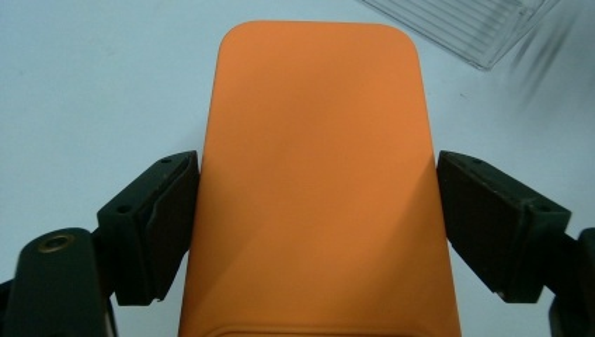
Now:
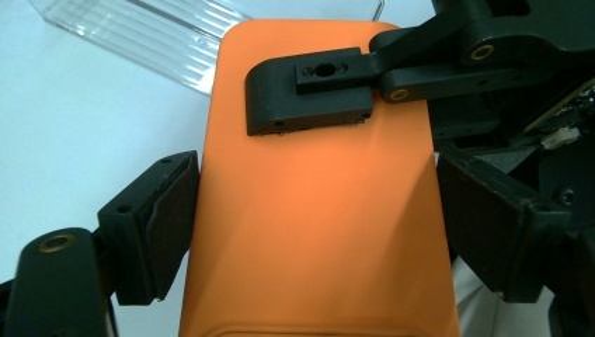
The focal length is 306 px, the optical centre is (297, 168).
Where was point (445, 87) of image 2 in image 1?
moved
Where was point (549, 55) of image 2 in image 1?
moved
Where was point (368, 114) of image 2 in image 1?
moved
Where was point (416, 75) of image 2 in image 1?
moved
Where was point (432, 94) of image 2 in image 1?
moved
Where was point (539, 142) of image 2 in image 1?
moved
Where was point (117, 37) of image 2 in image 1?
out of view
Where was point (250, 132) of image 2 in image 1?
moved
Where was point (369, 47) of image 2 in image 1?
out of view
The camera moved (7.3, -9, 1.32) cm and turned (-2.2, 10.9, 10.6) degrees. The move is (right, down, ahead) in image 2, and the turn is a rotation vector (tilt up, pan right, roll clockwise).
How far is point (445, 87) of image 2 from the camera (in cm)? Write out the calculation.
Match in image 1: it moved, so can't triangulate
Depth ~ 9.1 cm
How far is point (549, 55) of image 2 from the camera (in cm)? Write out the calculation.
Match in image 1: it moved, so can't triangulate
Depth ~ 7.8 cm
